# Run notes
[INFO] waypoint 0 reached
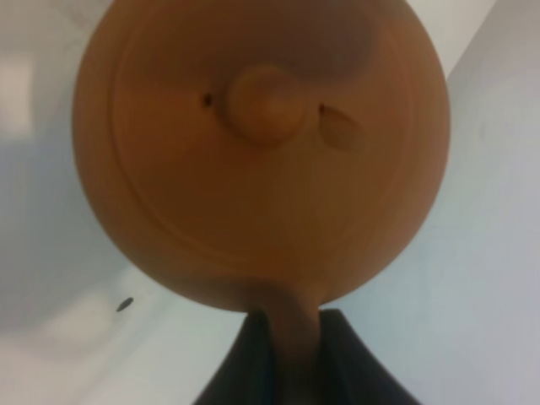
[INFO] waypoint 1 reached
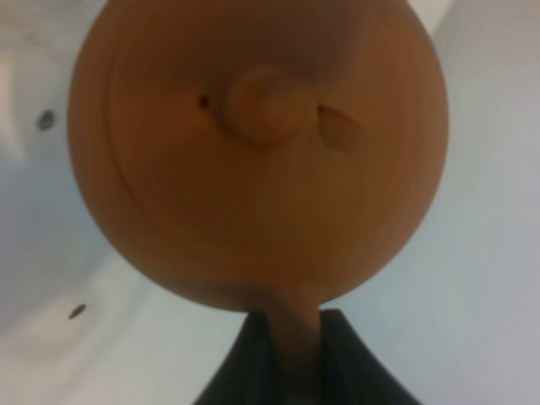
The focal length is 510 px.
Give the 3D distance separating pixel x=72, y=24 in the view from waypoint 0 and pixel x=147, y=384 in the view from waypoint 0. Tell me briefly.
Somewhere around 21.5 centimeters.
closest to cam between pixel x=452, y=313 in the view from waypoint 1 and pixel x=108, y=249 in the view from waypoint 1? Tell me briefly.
Going with pixel x=108, y=249 in the view from waypoint 1.
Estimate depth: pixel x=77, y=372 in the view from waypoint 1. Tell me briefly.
Estimated at 27.2 centimeters.
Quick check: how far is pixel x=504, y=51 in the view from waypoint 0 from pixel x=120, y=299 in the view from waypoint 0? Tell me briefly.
Approximately 37.5 centimeters.
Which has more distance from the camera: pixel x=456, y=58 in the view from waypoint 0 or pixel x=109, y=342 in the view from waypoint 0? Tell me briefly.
Pixel x=456, y=58 in the view from waypoint 0 lies farther out.
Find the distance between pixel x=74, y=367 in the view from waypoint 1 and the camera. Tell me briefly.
Close to 26.8 centimeters.
